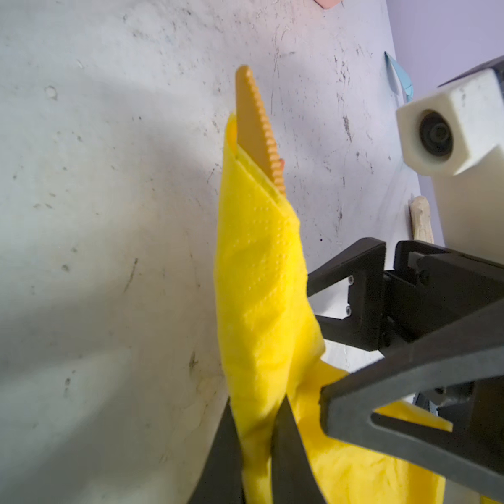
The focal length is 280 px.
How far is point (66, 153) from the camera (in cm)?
10.1
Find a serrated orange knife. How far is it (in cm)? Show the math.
Location: (254, 127)
Edges: (235, 80), (271, 183)
Size in the image = √((271 - 235)² + (183 - 80)²) = 109 px
Real size ≈ 2.8 cm
Depth = focal length × real size / size in the image = 280 × 2.8 / 109 = 7.2 cm
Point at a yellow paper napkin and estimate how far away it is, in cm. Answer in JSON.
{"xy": [256, 284], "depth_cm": 7.6}
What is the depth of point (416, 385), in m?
0.090
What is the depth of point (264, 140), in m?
0.076
